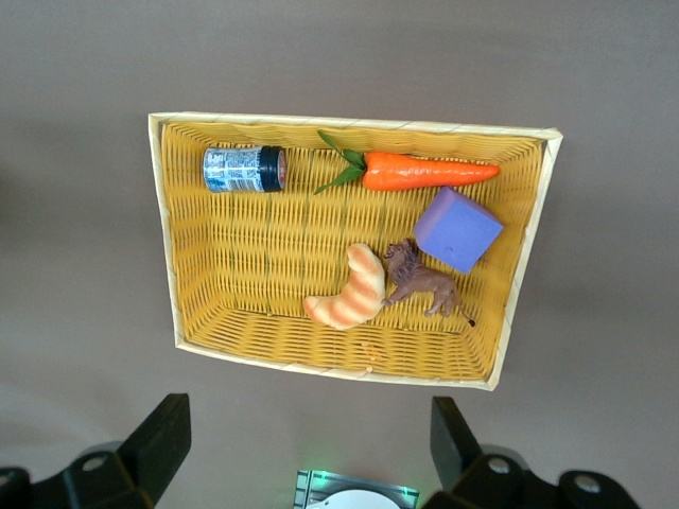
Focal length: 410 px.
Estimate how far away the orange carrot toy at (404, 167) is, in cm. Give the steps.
Physical span: about 15.4 cm
Edge pixels: (349, 164), (495, 174)
Span in pixels = sqrt((495 - 349)^2 + (174 - 164)^2) = 146 px
Distance from the camera = focal length * physical span / span in pixels = 410 * 15.4 / 146 = 43.2 cm
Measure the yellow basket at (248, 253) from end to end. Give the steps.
Physical span: about 38.1 cm
Edge pixels: (165, 239), (526, 260)
Span in pixels = sqrt((526 - 165)^2 + (260 - 239)^2) = 362 px
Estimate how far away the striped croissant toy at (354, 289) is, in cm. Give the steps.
Physical span: about 10.1 cm
Edge pixels: (325, 324), (379, 261)
Span in pixels = sqrt((379 - 325)^2 + (324 - 261)^2) = 83 px
Distance from the camera = focal length * physical span / span in pixels = 410 * 10.1 / 83 = 49.9 cm
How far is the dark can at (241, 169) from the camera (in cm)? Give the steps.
Physical span: about 8.4 cm
Edge pixels: (203, 170), (285, 168)
Span in pixels = sqrt((285 - 203)^2 + (170 - 168)^2) = 82 px
Distance from the camera = focal length * physical span / span in pixels = 410 * 8.4 / 82 = 42.0 cm
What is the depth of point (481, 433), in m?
0.579
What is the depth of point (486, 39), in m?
0.399
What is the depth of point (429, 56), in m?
0.410
